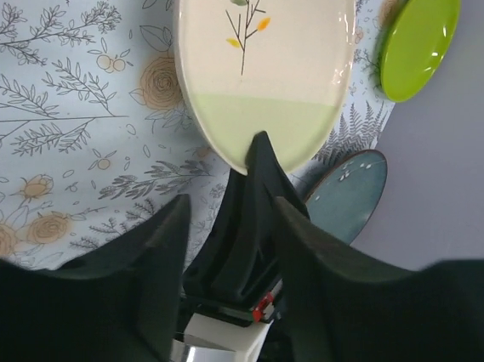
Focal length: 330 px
### how far do the fingers have to go forward to get to the leaf-painted plate located at (264, 24)
158 mm in the pointing direction.

### Does the ray from the fingers go within 10 mm of the leaf-painted plate located at (264, 24)?
No.

